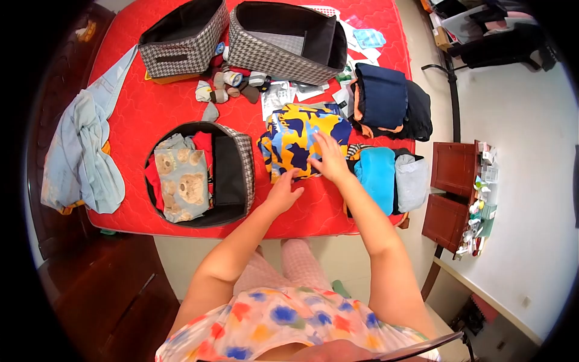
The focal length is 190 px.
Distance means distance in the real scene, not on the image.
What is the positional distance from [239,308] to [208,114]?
0.694m

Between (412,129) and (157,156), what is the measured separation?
1.031 meters

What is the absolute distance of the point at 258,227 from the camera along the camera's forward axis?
416mm

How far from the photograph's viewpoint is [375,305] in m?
0.276

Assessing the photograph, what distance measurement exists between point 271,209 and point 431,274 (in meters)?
2.138

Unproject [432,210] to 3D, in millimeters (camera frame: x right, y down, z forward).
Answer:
(1099, 204, 1333)

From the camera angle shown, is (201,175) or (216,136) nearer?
(201,175)

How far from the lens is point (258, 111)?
0.699 metres

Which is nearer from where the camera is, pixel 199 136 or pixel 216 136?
pixel 199 136

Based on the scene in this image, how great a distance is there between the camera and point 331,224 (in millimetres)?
862

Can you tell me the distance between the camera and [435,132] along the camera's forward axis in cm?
126.9

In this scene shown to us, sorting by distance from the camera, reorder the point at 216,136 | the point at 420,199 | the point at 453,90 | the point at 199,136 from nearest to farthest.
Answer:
the point at 199,136 → the point at 216,136 → the point at 420,199 → the point at 453,90

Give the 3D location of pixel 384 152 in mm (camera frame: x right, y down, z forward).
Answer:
(333, -146, 727)

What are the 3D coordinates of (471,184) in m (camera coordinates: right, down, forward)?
(1.174, -0.020, 0.920)

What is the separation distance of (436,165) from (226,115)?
1.560 meters

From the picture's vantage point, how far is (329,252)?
1373 millimetres

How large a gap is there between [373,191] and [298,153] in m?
0.335

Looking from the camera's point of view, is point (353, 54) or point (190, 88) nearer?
point (190, 88)

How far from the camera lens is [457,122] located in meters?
1.257

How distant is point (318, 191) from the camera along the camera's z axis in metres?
0.821

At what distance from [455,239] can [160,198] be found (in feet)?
5.913

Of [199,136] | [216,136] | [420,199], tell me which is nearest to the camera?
[199,136]

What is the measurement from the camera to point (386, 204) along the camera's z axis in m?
0.739
